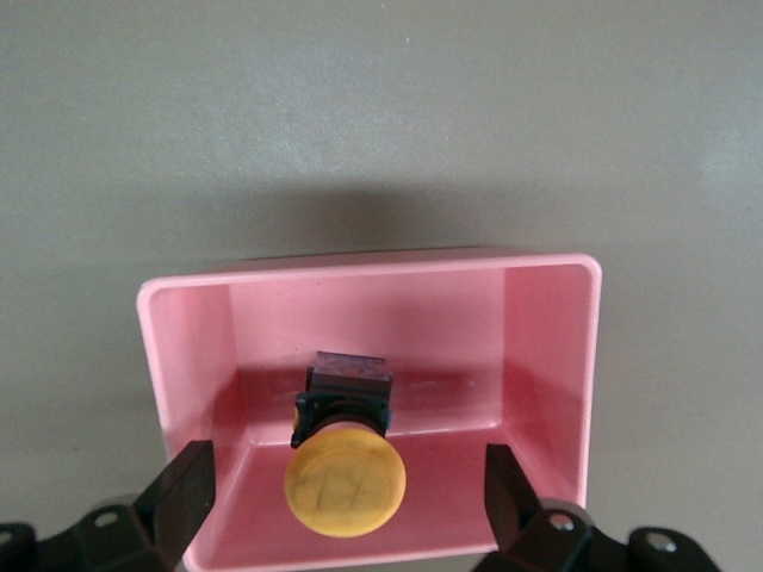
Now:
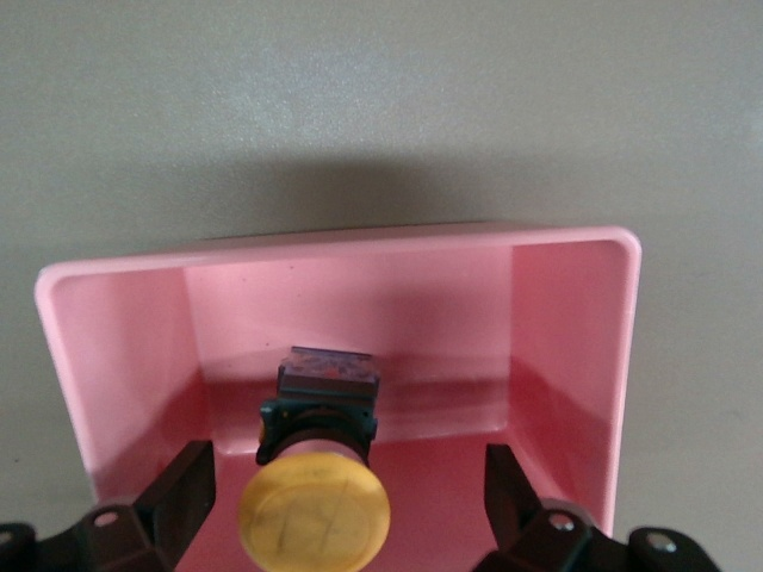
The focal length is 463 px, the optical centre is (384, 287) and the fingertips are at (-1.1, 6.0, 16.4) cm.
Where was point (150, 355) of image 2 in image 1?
[206, 355]
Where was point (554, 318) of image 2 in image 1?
[539, 328]
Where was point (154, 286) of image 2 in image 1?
[208, 299]
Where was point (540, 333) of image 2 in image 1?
[528, 341]
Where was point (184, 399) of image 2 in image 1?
[228, 394]
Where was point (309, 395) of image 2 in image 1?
[335, 389]
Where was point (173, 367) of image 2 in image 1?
[220, 366]
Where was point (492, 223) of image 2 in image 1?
[487, 249]
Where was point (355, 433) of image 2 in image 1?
[375, 419]
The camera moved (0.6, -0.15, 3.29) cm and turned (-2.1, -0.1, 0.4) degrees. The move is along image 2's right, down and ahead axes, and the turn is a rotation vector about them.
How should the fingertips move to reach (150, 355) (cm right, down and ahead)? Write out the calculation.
Same point in image 1: (206, 355)
Lens distortion: small
Without the rotation = (206, 355) rotated by (2.1, 0.1, -0.4) degrees = (208, 339)
Shift in x = 208 - 150 = 58 px
Pixels from centre = 208 - 384 = -176 px
Depth = (focal length * move right - pixels from centre * move ahead) / shift = (463 * 0.6 - (-176) * 3.29) / 58 = (277.8 - (-579.04)) / 58 = 856.84 / 58 = 14.8 cm
Right of the camera = (x - centre x) * depth / focal length = (150 - 384) * 14.8 / 463 = -7.5 cm
Down from the camera = (y - centre y) * depth / focal length = (355 - 287) * 14.8 / 463 = 2.2 cm
Offset = (right, down, depth) - fingertips = (-7.5, 2.2, 14.8) - (-1.1, 6.0, 16.4) = (-6.4, -3.8, -1.6) cm
Is that point where the fingertips would close? no
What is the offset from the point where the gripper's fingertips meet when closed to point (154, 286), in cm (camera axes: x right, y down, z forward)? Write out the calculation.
Same point in image 1: (208, 299)
Lens distortion: small
Without the rotation = (208, 299) rotated by (2.1, 0.1, -0.4) degrees = (209, 283)
Shift in x = 209 - 154 = 55 px
Pixels from centre = 209 - 384 = -175 px
Depth = (focal length * move right - pixels from centre * move ahead) / shift = (463 * 0.6 - (-175) * 3.29) / 55 = (277.8 - (-575.75)) / 55 = 853.55 / 55 = 15.5 cm
Right of the camera = (x - centre x) * depth / focal length = (154 - 384) * 15.5 / 463 = -7.7 cm
Down from the camera = (y - centre y) * depth / focal length = (286 - 287) * 15.5 / 463 = 0.0 cm
Offset = (right, down, depth) - fingertips = (-7.7, 0.0, 15.5) - (-1.1, 6.0, 16.4) = (-6.6, -6.0, -0.9) cm
Is that point where the fingertips would close? no
